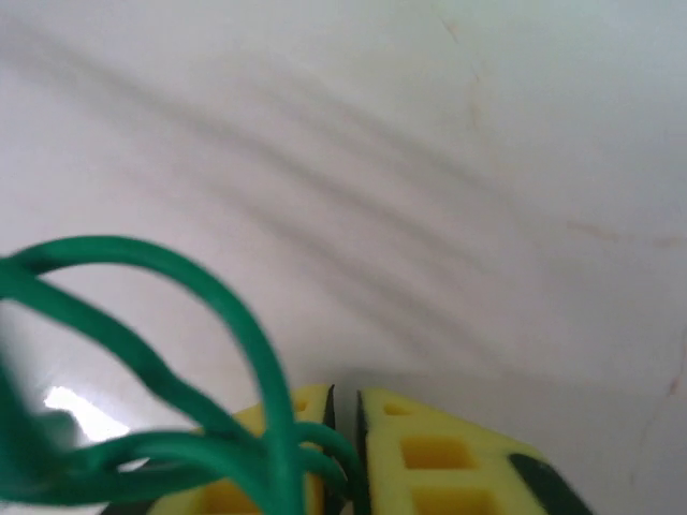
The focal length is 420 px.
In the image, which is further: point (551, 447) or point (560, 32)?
point (560, 32)

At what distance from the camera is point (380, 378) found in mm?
99

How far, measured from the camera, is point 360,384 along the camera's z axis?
9.9 centimetres

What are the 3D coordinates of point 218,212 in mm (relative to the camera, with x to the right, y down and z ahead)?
(-31, -11, 108)

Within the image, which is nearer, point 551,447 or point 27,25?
point 551,447

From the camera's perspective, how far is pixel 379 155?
11.0cm

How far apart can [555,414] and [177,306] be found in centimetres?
9.3

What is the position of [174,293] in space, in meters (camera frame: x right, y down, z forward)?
(-0.041, 0.009, 0.104)

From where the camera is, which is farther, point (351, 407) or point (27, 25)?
point (27, 25)

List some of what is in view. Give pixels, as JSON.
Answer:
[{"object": "green cable", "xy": [140, 249]}]

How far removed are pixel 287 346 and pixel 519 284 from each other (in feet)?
0.190

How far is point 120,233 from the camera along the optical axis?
10.8 centimetres

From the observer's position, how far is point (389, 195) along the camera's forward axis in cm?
10.7

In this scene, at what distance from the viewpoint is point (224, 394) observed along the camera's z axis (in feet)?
0.326

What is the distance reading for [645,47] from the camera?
113 mm

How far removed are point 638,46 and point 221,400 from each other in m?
0.143

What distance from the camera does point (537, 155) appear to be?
0.356 ft

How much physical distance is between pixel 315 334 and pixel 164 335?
3.7cm
